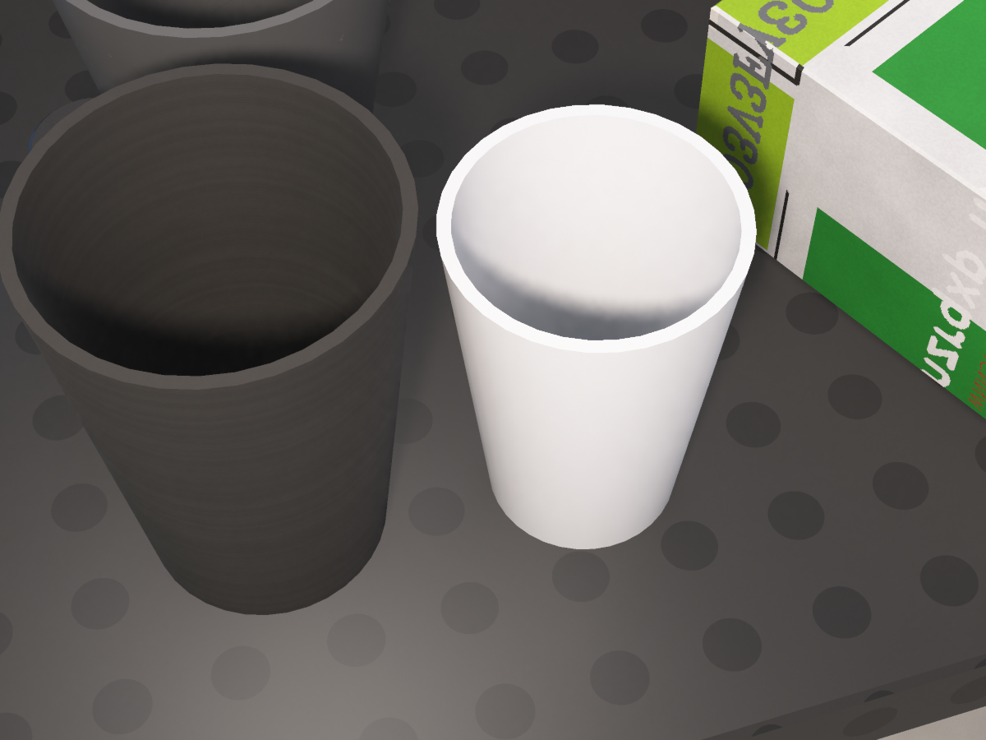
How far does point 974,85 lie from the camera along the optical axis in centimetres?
43.9

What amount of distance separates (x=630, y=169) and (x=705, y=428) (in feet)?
0.28

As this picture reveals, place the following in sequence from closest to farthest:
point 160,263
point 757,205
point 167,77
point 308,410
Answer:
1. point 308,410
2. point 167,77
3. point 160,263
4. point 757,205

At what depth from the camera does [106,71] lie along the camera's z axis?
0.46 meters

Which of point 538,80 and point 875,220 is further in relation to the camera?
point 538,80

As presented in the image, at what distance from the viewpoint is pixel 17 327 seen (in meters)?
0.49

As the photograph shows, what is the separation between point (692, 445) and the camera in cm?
46.7

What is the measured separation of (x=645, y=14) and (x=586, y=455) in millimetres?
194

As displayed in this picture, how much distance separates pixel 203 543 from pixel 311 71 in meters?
0.12

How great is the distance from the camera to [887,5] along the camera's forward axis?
1.491ft

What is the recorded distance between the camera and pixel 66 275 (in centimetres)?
39.2

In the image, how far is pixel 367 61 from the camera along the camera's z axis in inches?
18.63

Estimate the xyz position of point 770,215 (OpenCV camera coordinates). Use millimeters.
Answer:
(72, -40, 489)

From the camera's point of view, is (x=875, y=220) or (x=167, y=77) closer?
(x=167, y=77)

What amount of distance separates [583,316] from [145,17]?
0.512 feet

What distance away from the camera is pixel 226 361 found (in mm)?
451

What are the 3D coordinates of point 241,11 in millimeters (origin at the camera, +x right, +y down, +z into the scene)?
(-71, -101, 527)
